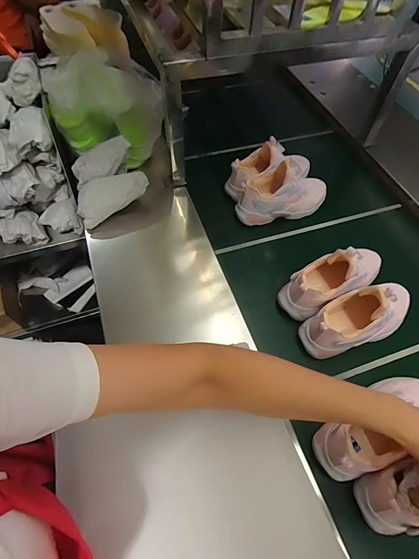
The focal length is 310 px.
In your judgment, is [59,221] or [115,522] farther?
[59,221]

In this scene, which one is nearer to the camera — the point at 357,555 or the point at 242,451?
the point at 242,451

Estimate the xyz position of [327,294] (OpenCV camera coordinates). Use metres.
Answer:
(0.203, 0.025, 0.536)

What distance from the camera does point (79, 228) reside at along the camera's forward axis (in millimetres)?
682

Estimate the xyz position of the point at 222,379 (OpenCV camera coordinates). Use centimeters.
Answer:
(1.4, 10.4, 32.4)

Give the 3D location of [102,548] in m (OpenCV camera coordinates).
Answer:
(-0.113, 0.284, 0.329)

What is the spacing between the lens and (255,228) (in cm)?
70.2

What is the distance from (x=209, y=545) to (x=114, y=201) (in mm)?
559

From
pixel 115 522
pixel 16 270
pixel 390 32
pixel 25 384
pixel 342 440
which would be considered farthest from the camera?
pixel 16 270

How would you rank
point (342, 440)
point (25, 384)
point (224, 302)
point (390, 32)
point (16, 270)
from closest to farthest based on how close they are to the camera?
1. point (25, 384)
2. point (342, 440)
3. point (390, 32)
4. point (16, 270)
5. point (224, 302)

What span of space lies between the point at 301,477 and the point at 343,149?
977mm

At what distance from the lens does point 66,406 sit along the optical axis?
235 mm

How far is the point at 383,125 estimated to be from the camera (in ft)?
2.600

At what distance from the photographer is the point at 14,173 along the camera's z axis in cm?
59.0

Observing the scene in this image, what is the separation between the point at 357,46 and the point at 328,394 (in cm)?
62.2

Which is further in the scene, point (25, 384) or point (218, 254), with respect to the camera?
point (218, 254)

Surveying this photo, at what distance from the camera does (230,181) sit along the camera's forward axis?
72.1 cm

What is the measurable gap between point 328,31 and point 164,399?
659 mm

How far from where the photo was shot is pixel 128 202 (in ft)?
2.098

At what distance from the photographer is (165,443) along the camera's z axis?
1.239 feet

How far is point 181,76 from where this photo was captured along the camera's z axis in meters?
0.576

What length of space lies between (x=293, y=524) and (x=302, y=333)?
0.276 m

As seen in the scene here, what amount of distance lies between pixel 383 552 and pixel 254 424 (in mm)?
262
